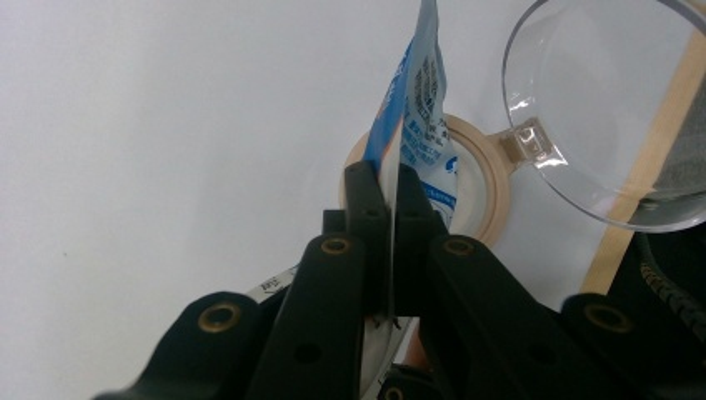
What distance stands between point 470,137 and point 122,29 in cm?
28.0

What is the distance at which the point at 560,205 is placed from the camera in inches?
10.11

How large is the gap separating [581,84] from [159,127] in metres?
0.31

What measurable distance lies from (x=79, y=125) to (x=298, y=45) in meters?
0.19

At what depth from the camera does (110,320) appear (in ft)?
0.93

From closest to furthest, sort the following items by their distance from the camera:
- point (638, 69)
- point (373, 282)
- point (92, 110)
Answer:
point (373, 282), point (638, 69), point (92, 110)

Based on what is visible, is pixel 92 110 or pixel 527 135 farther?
pixel 92 110

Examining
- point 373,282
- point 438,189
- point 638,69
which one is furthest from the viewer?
point 638,69

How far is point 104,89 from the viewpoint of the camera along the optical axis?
0.28m

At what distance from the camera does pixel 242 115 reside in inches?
10.70

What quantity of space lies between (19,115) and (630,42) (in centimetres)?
46.4

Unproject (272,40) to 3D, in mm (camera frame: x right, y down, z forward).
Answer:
(-60, -119, 269)

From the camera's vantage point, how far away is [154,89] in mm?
278

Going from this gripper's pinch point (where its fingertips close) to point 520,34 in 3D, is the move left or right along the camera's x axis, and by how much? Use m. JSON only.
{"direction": "right", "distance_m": 0.046}

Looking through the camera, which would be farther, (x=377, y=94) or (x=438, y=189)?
(x=377, y=94)

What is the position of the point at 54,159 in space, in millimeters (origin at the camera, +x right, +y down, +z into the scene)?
(-239, -33, 287)

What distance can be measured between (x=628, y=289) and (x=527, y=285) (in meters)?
0.07

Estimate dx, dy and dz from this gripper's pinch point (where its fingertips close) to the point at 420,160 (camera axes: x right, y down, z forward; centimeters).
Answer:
(1.4, -1.6, 1.8)

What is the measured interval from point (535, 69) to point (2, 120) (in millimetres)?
384

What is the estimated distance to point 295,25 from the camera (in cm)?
26.7

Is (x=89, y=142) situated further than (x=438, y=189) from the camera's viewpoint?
Yes

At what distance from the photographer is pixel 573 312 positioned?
6.1 cm

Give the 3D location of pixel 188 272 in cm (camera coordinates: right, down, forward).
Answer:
(-12.7, 5.6, 27.8)

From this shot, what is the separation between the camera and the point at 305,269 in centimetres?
7.1

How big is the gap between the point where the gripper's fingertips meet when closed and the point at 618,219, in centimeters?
7.9

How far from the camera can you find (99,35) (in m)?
0.28

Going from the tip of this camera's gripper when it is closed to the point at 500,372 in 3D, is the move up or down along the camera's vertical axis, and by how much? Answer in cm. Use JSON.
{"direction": "down", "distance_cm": 2.2}
